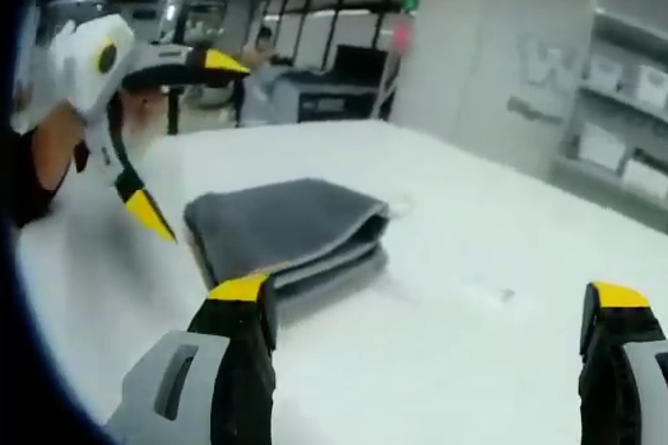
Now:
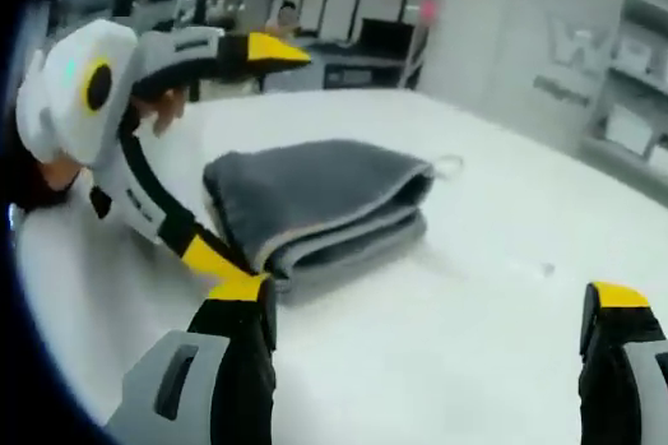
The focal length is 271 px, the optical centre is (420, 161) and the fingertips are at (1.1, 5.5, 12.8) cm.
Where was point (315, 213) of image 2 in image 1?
[283, 251]
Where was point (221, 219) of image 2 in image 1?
[202, 257]
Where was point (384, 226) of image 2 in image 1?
[346, 261]
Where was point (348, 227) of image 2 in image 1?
[313, 264]
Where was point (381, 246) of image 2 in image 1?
[345, 278]
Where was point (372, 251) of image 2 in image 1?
[337, 283]
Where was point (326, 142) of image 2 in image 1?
[295, 182]
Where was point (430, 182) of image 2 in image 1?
[385, 222]
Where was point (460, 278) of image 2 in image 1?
[423, 305]
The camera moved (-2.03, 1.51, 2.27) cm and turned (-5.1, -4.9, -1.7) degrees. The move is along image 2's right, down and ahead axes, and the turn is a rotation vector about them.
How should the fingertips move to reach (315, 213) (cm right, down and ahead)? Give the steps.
In image 1: (283, 251)
Lens distortion: too large to triangulate
Depth ≈ 17.9 cm
Right of the camera ≈ -7.4 cm
Down from the camera ≈ 3.7 cm
Offset = (right, down, depth) − fingertips = (-7.4, 3.7, 17.9) − (1.1, 5.5, 12.8) = (-8.5, -1.8, 5.1) cm
If I closed now, would that point be between the fingertips? no
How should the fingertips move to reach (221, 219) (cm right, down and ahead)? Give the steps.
In image 1: (202, 257)
Lens distortion: too large to triangulate
Depth ≈ 18.5 cm
Right of the camera ≈ -17.4 cm
Down from the camera ≈ 5.1 cm
Offset = (right, down, depth) − fingertips = (-17.4, 5.1, 18.5) − (1.1, 5.5, 12.8) = (-18.5, -0.4, 5.7) cm
If I closed now, would that point be between the fingertips? no
